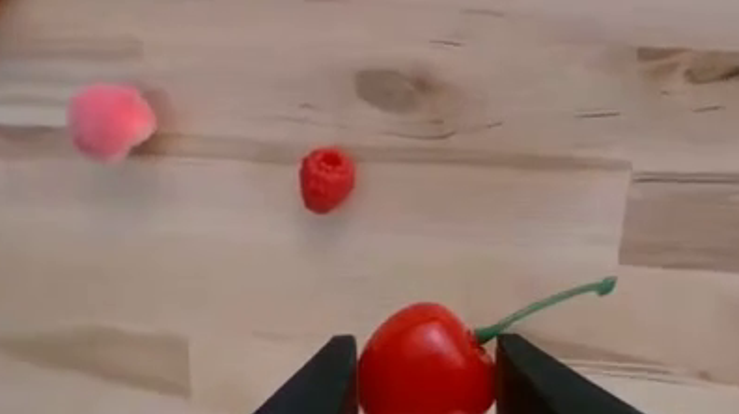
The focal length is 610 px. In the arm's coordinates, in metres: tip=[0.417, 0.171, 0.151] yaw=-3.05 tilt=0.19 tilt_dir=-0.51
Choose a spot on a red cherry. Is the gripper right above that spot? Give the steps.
Red cherry: pixel (424, 372)
Going straight down, the gripper lands at: (435, 362)
Error right in the image ≈ 0.000 m
Error up in the image ≈ 0.006 m
Image right, in the arm's axes = (cos(yaw), sin(yaw)) = (cos(-3.05), sin(-3.05)) = (-0.996, -0.091)
Image up, in the arm's axes = (-sin(yaw), cos(yaw)) = (0.091, -0.996)
Move = error right * image right + error up * image up = 0.000 * (-0.996, -0.091) + 0.006 * (0.091, -0.996) = (0.001, -0.006) m
Target = tip + move = (0.417, 0.171) + (0.001, -0.006) = (0.418, 0.165) m
Length of the move = sqrt(0.001^2 + (-0.006)^2) = 0.006 m
Lined up (within 0.02 m)? 0.006 < 0.02, so yes
